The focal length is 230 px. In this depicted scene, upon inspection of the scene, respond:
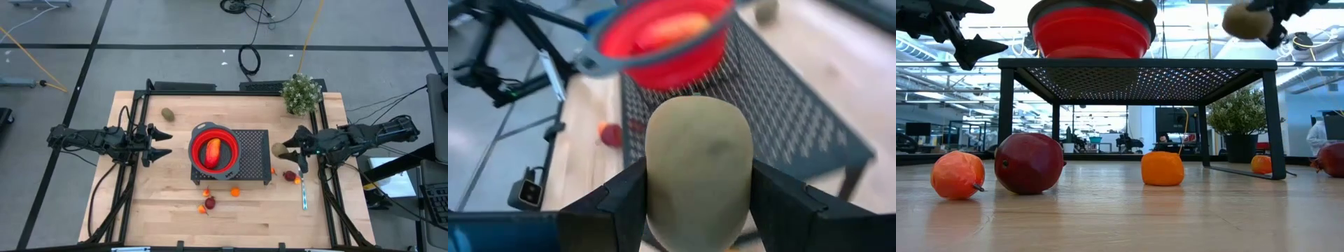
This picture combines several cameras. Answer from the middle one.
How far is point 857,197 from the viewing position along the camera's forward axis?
0.28m

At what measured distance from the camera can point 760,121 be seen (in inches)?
8.99

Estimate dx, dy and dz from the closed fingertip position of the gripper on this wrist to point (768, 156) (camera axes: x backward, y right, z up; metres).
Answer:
(-0.093, 0.076, -0.008)

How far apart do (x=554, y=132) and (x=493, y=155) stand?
2.10 metres

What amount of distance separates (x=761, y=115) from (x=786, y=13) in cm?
46.6

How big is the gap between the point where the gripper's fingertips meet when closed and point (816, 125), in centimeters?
15.6

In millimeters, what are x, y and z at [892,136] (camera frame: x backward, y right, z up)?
(-303, 298, -13)

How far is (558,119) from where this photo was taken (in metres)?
0.60

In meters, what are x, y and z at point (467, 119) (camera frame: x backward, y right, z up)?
(-2.771, -2.554, 0.086)

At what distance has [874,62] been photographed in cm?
38.5

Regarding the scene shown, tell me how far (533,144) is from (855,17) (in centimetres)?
227.1

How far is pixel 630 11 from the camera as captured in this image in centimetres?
34.5

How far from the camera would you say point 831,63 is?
41.6 centimetres

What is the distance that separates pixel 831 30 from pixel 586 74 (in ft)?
1.65

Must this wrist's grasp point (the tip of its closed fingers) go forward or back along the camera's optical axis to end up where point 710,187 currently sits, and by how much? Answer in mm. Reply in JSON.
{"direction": "back", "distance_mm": 25}

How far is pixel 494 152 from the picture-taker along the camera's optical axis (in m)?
2.14

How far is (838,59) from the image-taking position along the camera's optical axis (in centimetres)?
41.5

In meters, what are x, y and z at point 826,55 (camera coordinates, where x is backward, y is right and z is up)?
(-0.431, 0.297, 0.139)

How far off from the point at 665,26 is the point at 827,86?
0.967 ft

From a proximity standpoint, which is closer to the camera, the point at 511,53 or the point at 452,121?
the point at 452,121

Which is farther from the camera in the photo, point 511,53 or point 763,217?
point 511,53

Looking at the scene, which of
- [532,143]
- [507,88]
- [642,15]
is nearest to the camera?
[642,15]

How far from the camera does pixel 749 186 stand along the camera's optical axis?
0.09m

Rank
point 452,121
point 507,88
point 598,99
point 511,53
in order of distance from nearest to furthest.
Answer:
point 598,99 → point 507,88 → point 452,121 → point 511,53

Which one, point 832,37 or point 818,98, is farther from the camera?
point 832,37

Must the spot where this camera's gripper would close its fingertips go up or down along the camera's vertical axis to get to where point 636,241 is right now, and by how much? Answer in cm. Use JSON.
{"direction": "down", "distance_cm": 2.3}

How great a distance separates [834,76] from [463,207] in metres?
2.52
